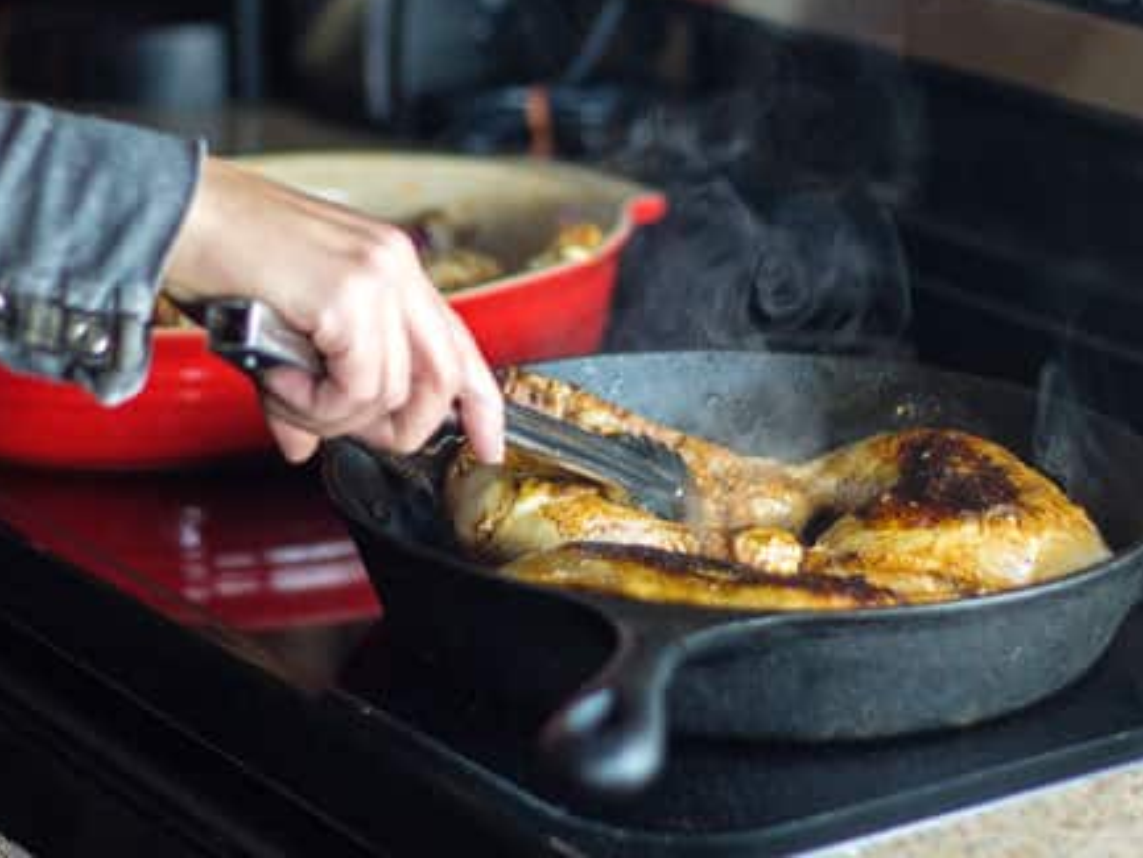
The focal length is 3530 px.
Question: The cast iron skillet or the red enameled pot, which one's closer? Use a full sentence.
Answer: Of the red enameled pot and the cast iron skillet, the shallower in depth is the cast iron skillet.

